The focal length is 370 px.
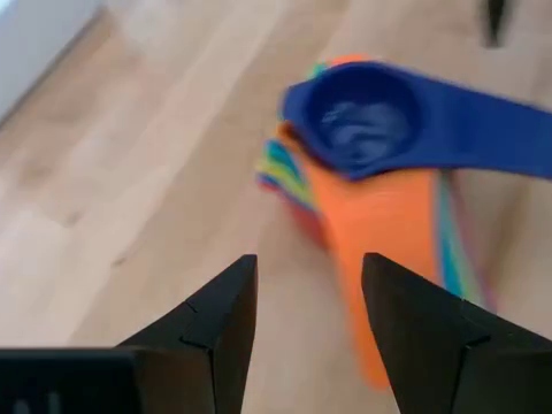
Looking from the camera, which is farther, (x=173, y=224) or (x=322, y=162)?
(x=173, y=224)

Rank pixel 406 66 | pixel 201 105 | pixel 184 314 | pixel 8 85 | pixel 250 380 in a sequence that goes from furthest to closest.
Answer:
1. pixel 8 85
2. pixel 201 105
3. pixel 406 66
4. pixel 250 380
5. pixel 184 314

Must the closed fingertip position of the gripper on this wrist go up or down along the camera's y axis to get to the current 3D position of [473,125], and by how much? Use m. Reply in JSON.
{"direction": "up", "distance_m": 0.051}

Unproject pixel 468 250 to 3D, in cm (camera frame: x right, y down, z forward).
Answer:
(9.7, 2.2, 18.6)

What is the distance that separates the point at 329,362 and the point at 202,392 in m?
0.13

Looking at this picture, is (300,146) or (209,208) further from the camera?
(209,208)

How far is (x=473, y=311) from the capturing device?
70mm

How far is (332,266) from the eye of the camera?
196 millimetres

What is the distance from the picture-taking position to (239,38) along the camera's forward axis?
292 mm

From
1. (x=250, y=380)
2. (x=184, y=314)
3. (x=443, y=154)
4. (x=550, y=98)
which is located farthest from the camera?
(x=550, y=98)

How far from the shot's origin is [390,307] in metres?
0.09

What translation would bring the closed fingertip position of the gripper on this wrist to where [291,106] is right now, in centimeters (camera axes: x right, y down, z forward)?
(-0.5, -6.3, 4.9)

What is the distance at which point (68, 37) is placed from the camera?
326 mm

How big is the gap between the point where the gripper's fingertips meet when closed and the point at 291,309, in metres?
0.09

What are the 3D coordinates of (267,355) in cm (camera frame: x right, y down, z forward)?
(-0.4, 7.3, 18.3)

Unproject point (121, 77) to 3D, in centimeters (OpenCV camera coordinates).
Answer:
(-12.4, -10.4, 29.9)

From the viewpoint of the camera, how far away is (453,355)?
6.1 cm

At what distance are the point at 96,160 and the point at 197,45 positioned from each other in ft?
0.40

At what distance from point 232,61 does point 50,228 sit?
174 mm

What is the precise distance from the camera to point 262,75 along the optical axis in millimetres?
269

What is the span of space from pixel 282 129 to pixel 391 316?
9.6 cm

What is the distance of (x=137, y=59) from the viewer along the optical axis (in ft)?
1.00

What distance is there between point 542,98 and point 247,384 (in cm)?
23.0

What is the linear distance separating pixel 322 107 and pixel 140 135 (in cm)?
15.6

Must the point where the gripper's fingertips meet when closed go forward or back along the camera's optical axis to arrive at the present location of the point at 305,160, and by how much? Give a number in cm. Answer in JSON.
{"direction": "forward", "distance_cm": 3.9}

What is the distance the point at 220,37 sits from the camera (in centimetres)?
29.7

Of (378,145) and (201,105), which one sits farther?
(201,105)
